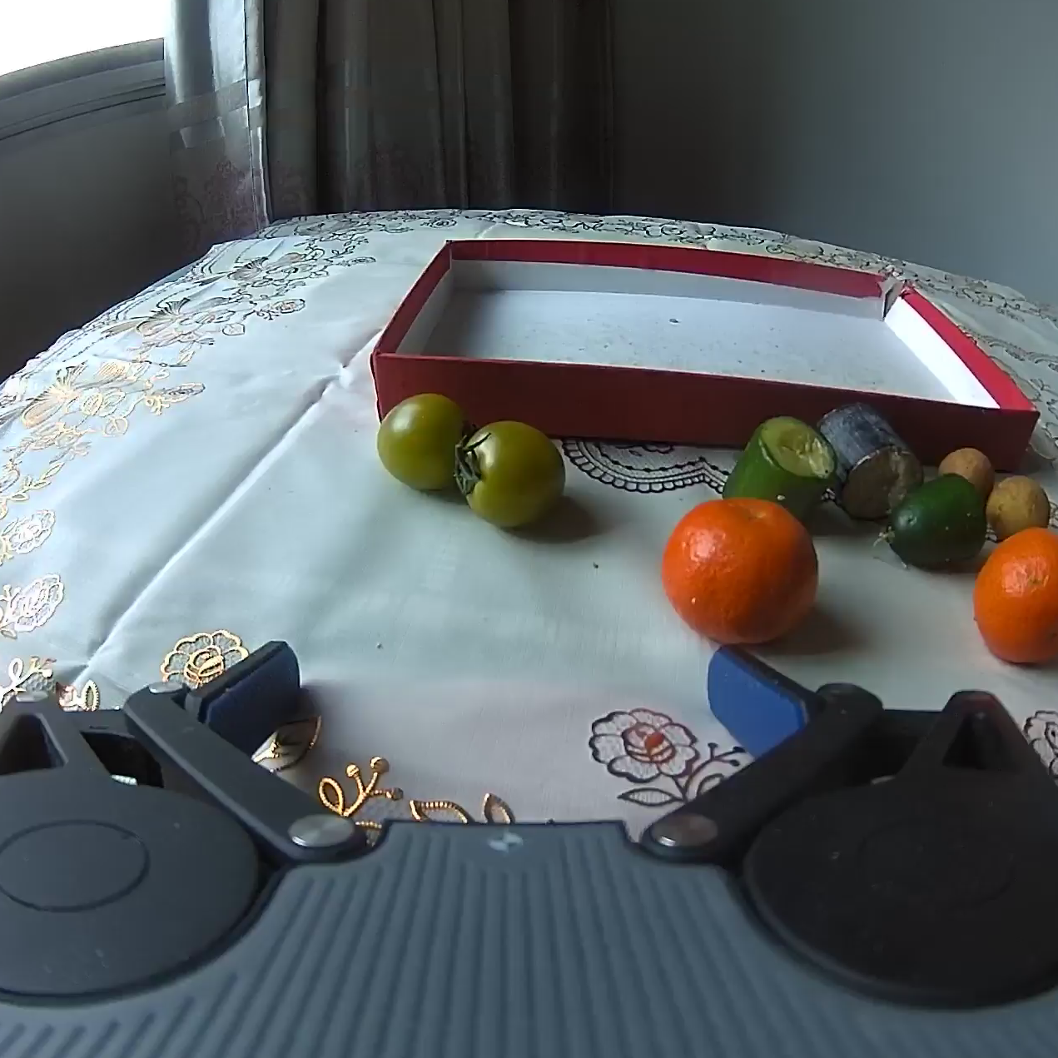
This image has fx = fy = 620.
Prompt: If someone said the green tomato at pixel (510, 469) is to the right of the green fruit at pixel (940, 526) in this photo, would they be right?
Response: no

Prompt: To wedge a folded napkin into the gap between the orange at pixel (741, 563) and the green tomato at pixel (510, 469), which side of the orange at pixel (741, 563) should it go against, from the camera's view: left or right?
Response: left

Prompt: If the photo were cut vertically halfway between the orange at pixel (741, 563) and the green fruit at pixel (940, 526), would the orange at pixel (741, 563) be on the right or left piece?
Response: left

